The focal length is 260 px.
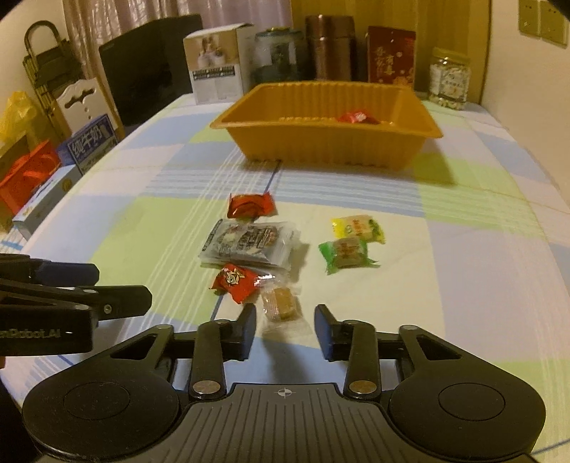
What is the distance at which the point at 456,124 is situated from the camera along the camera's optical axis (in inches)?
15.62

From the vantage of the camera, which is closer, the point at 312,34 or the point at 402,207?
the point at 402,207

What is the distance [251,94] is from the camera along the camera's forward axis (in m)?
0.38

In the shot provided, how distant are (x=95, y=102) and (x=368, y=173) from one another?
153.0 centimetres

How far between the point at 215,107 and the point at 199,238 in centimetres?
41.8

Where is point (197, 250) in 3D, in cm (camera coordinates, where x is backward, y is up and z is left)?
(-24.1, -0.4, 8.2)

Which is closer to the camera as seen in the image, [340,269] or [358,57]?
[340,269]

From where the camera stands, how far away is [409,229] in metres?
0.23

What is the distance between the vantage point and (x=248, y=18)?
106.4cm

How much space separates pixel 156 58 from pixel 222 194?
72.9 cm

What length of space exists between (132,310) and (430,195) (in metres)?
0.30

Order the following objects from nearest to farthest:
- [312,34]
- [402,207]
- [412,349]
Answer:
[412,349] < [402,207] < [312,34]

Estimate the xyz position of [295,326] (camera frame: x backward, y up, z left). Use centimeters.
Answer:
(-18.0, -5.5, -0.8)

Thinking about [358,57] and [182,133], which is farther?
[358,57]

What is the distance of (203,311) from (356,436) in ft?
0.57

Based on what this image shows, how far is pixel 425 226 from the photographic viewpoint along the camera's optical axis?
0.759 feet

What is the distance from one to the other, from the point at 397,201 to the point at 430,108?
14.68 inches

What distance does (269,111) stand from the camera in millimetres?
425

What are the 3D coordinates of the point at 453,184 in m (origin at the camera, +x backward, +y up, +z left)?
(-0.272, 0.076, -0.206)

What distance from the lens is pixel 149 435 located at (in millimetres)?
38

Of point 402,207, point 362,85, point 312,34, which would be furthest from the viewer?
point 312,34

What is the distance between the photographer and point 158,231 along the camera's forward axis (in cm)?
26.4

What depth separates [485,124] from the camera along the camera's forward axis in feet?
1.33
